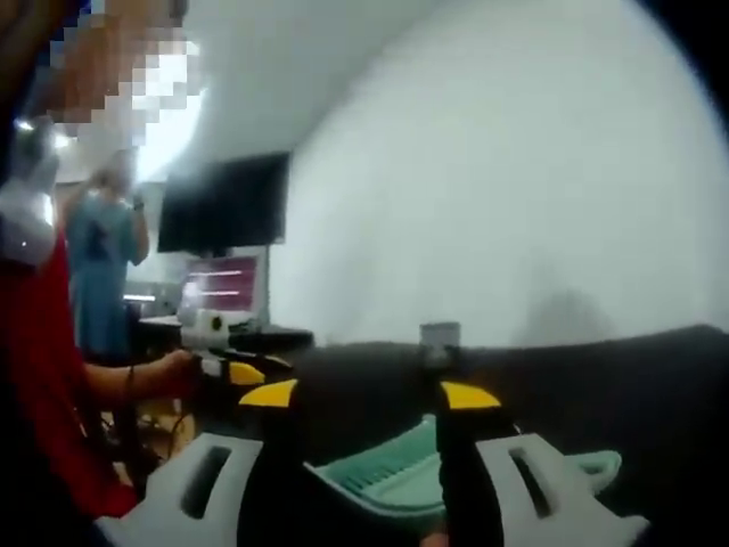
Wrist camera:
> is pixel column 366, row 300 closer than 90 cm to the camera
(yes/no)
No.
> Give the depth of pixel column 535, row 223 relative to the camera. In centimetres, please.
Somewhere near 51.2 cm.
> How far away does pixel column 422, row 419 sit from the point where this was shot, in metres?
0.238 m, roughly.
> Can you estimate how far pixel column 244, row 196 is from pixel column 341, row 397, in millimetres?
Around 836 mm.
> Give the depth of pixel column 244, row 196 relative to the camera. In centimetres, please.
83.8 cm.
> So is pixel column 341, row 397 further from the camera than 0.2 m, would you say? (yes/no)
Yes.
